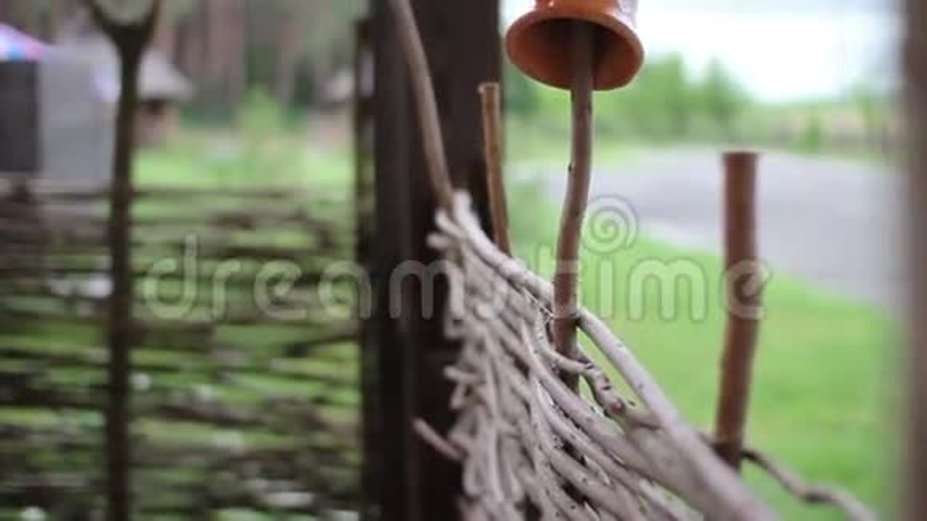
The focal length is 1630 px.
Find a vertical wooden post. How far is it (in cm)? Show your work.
Position in the image: (739, 306)
Edge pixels: (736, 469), (742, 152)
Apparent size = √((742 − 736)² + (469 − 152)²) = 317 px
True size ≈ 28.7 cm
Depth = focal length × true size / apparent size = 1630 × 28.7 / 317 = 147.6 cm
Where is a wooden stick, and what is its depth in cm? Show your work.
Position in the image: (576, 189)
Edge pixels: (563, 352), (585, 23)
Apparent size = √((585 − 563)² + (352 − 23)²) = 330 px
True size ≈ 34.2 cm
Depth = focal length × true size / apparent size = 1630 × 34.2 / 330 = 168.9 cm
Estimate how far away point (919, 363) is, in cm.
111.8
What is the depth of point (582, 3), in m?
1.585
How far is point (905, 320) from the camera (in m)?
1.126
